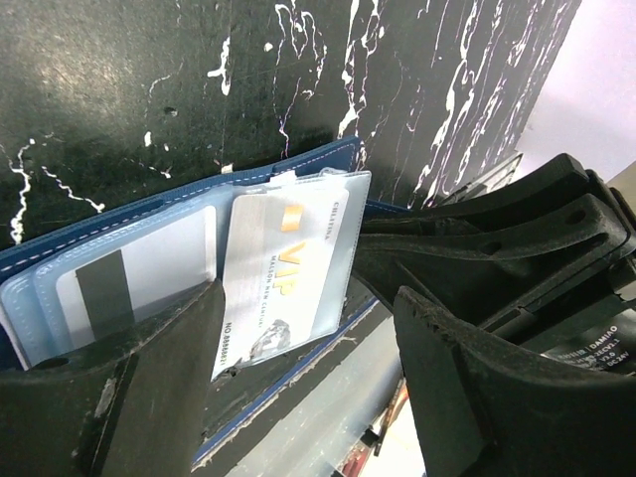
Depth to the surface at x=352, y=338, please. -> 13.9 inches
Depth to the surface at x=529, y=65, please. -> 16.9 inches
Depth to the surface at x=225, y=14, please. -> 4.3 inches
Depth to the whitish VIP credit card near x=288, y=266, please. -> 6.6 inches
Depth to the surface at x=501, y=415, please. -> 2.5 inches
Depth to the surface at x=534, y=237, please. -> 6.2 inches
